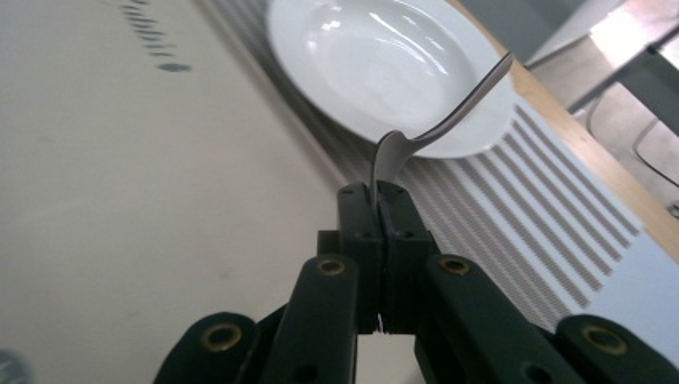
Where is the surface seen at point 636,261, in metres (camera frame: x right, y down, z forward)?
(0.255, 0.060, 0.296)

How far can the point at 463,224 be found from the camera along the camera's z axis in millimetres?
253

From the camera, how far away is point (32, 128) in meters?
0.19

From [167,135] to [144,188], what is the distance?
0.124ft

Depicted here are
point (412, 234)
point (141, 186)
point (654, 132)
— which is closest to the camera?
point (412, 234)

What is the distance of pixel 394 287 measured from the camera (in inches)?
3.10

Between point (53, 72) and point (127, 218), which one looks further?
point (53, 72)

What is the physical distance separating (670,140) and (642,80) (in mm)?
825

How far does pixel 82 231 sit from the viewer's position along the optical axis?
0.564 ft

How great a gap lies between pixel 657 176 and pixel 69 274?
258.0cm

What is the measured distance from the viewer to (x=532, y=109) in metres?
0.36

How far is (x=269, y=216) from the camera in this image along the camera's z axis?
0.21 meters

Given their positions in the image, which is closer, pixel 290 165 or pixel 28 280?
pixel 28 280

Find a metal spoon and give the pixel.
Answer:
(444, 124)

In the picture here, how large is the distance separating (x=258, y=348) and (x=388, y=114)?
0.773 ft

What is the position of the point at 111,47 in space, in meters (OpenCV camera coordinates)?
(-0.151, -0.096, 0.228)

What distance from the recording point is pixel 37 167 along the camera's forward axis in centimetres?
18.0

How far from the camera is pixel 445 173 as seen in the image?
0.27m
